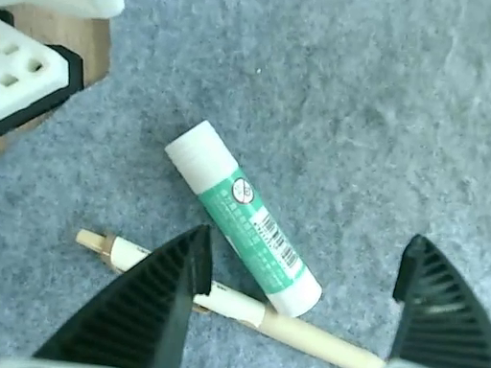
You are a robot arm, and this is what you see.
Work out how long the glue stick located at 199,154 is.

80 mm.

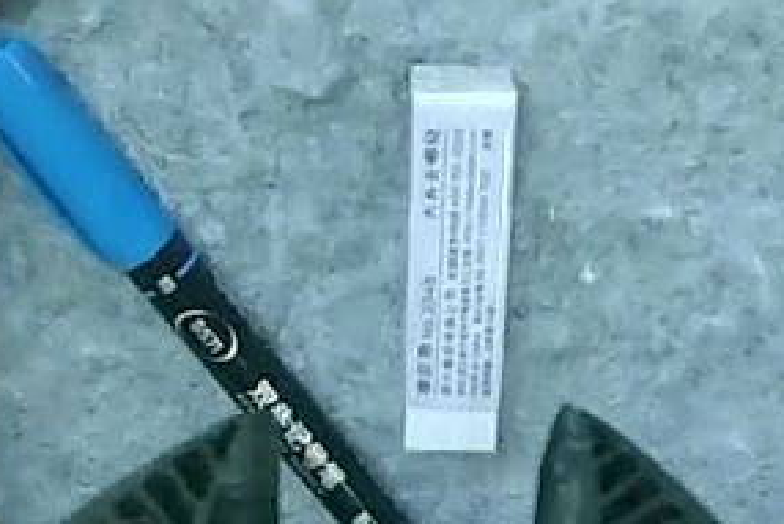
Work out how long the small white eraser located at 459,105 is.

62 mm.

